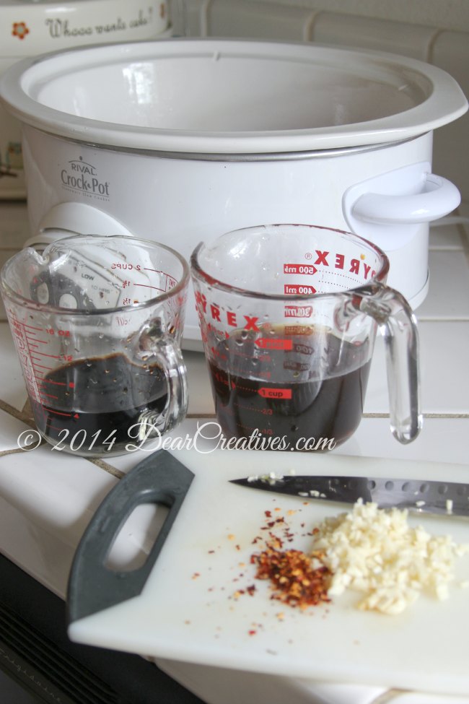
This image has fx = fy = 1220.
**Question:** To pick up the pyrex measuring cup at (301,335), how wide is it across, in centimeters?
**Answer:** Approximately 12.4 cm

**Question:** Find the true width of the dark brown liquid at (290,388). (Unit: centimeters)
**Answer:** Approximately 8.7 cm

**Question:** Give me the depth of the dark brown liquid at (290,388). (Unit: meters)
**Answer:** Approximately 0.681 m

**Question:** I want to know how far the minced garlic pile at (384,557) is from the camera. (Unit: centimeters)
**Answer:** Approximately 61.6 cm

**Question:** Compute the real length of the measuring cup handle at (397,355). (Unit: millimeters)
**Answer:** Approximately 86 mm

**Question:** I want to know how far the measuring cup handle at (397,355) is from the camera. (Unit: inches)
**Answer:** Approximately 26.3 in

